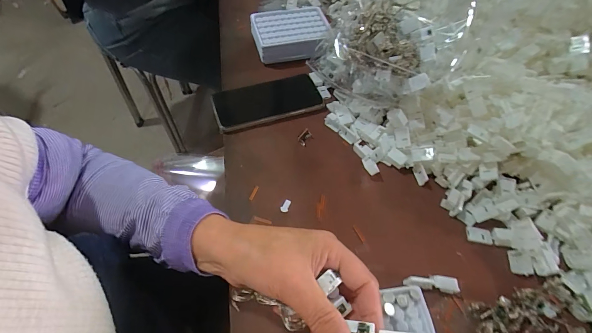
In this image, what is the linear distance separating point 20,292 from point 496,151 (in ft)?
1.541

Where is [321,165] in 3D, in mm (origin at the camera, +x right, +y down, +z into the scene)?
(36, -2, 421)

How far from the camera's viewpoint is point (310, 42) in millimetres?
520

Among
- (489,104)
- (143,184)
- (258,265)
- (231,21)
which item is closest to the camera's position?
(258,265)

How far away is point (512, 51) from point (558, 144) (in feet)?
0.532

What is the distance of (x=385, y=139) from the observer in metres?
0.418

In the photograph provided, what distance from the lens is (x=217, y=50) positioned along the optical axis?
2.920ft

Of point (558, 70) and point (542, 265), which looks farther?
point (558, 70)

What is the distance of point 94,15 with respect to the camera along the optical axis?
2.603 feet

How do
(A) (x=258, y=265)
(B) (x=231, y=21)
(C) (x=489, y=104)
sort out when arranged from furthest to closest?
(B) (x=231, y=21), (C) (x=489, y=104), (A) (x=258, y=265)

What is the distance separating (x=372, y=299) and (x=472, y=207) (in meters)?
0.240

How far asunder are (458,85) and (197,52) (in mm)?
719

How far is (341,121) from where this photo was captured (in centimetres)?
45.1

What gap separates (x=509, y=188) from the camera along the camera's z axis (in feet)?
1.290

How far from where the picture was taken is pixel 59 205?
0.298 meters

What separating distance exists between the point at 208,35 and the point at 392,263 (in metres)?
0.799

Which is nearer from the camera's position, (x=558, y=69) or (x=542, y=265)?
(x=542, y=265)

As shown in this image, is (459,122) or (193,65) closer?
(459,122)

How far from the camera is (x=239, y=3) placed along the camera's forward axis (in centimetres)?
66.9

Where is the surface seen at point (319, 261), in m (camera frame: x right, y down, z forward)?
(0.018, 0.074, 0.236)

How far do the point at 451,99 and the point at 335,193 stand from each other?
215 millimetres

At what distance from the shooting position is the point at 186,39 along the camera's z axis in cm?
85.3

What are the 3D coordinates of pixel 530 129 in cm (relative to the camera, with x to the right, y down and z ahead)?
(28.1, -4.4, 36.1)
